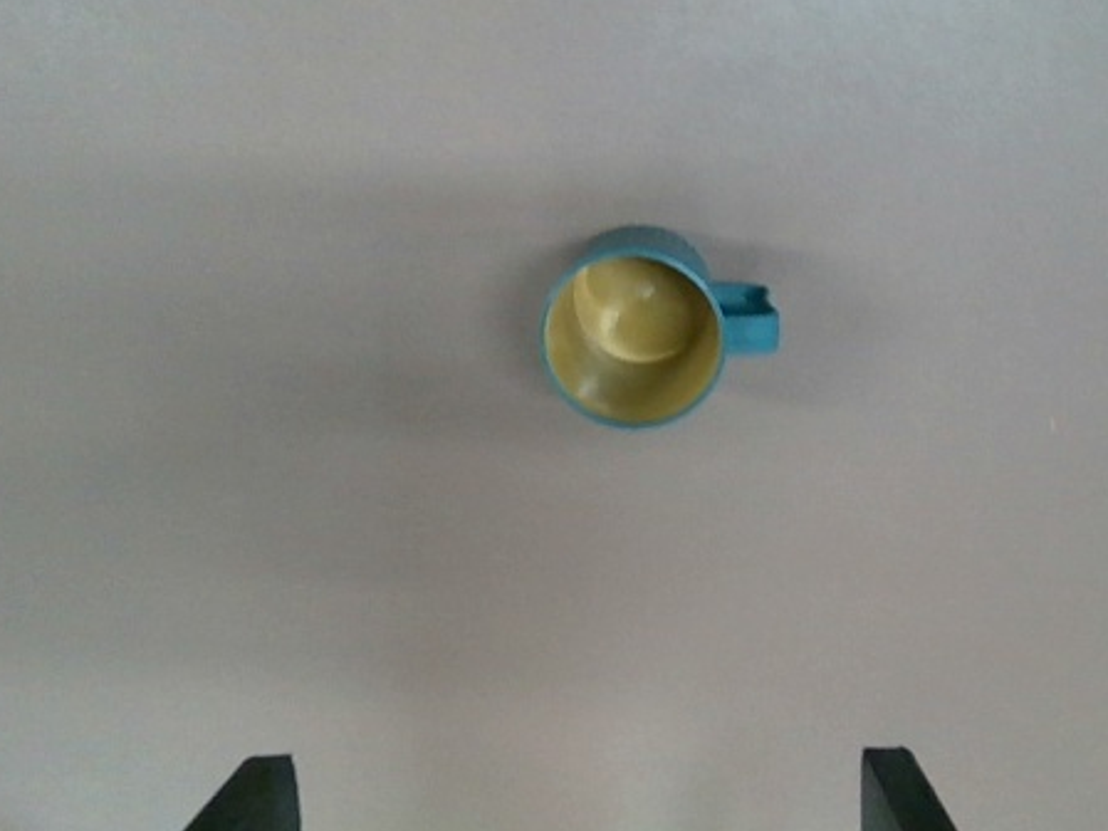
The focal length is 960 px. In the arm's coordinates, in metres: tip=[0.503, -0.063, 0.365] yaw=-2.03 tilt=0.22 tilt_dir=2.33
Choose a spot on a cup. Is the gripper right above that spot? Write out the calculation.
Cup: pixel (641, 330)
Where the gripper would land: (668, 315)
Gap right in the image: about -0.015 m
Gap up in the image: about -0.008 m
Image right, in the arm's axes = (cos(yaw), sin(yaw)) = (cos(-2.03), sin(-2.03)) = (-0.443, -0.896)
Image up, in the arm's axes = (-sin(yaw), cos(yaw)) = (0.896, -0.443)
Move = gap right * image right + gap up * image up = -0.015 * (-0.443, -0.896) + (-0.008) * (0.896, -0.443) = (-0.001, 0.017) m
Target = tip + move = (0.503, -0.063) + (-0.001, 0.017) = (0.502, -0.046) m
Distance to move = sqrt((-0.001)^2 + 0.017^2) = 0.017 m
Lined up (within 0.02 m)? 0.017 < 0.02, so yes
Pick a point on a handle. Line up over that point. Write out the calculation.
Handle: pixel (750, 315)
Where the gripper would land: (668, 315)
Gap right in the image: about 0.041 m
Gap up in the image: about 0.010 m
Image right, in the arm's axes = (cos(yaw), sin(yaw)) = (cos(-2.03), sin(-2.03)) = (-0.443, -0.896)
Image up, in the arm's axes = (-sin(yaw), cos(yaw)) = (0.896, -0.443)
Move = gap right * image right + gap up * image up = 0.041 * (-0.443, -0.896) + 0.010 * (0.896, -0.443) = (-0.009, -0.041) m
Target = tip + move = (0.503, -0.063) + (-0.009, -0.041) = (0.494, -0.104) m
Distance to move = sqrt((-0.009)^2 + (-0.041)^2) = 0.042 m
Lined up before the move (within 0.02 m)? 0.042 >= 0.02, so no
